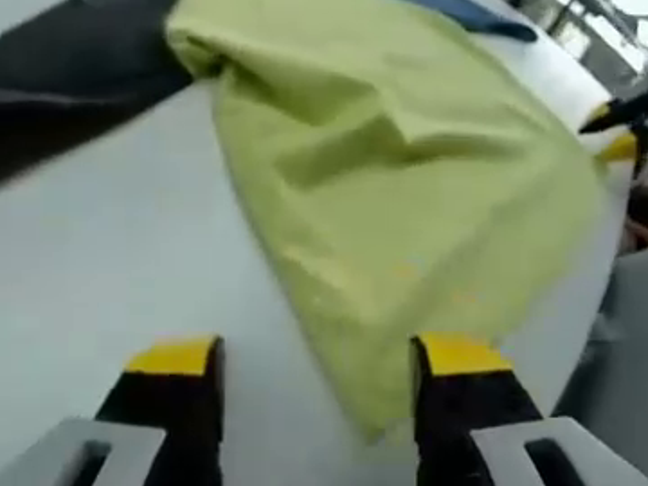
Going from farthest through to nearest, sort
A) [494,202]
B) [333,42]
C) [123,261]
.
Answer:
1. [333,42]
2. [494,202]
3. [123,261]

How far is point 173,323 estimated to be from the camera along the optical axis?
130 millimetres

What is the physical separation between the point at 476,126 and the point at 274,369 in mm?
226

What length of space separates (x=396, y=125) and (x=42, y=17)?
0.249 m

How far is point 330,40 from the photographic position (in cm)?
26.0

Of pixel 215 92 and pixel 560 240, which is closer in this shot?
pixel 215 92

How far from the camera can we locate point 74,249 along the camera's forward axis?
12.7 cm

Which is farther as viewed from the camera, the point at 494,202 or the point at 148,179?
the point at 494,202

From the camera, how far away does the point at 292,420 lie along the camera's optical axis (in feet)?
0.421

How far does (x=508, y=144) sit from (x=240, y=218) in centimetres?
22.3

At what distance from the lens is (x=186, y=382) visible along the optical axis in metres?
0.086

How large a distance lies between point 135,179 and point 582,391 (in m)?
0.283

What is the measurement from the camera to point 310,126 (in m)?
0.197

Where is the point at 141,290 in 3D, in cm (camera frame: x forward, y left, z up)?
(13.1, 6.7, -2.0)

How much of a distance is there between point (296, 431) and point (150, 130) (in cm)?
14.8

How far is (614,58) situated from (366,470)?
253.2 centimetres

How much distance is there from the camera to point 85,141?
0.150 m

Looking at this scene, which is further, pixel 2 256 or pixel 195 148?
pixel 195 148

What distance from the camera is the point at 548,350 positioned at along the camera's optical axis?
0.185 metres

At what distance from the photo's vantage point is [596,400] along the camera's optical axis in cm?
18.0

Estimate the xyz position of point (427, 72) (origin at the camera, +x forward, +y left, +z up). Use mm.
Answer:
(286, -87, 138)

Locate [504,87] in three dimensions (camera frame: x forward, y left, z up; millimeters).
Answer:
(336, -187, 152)

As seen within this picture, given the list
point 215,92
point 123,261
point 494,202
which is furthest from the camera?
point 494,202
